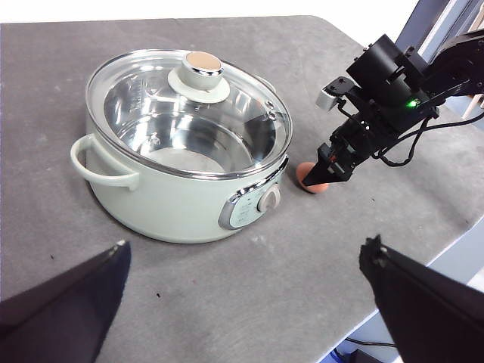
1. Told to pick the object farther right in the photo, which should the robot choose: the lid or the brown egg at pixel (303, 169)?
The brown egg
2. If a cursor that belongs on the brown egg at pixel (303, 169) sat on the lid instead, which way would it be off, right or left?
Left
